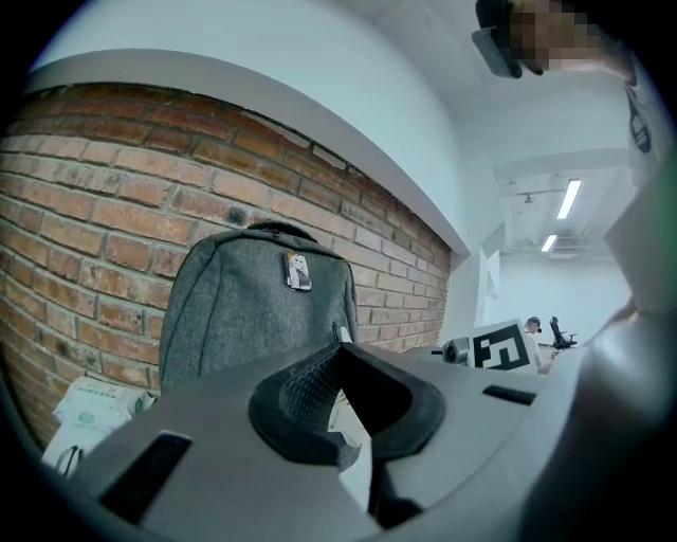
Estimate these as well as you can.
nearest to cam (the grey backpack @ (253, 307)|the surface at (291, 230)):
The grey backpack @ (253, 307).
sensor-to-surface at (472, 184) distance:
85.6 cm.
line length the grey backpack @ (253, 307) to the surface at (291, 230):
17.4 cm.
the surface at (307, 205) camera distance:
36.1 cm.
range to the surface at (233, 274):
19.1 cm.
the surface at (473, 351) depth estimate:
12.4 cm.
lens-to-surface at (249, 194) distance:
28.3 cm.
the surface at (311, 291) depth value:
25.2 cm.
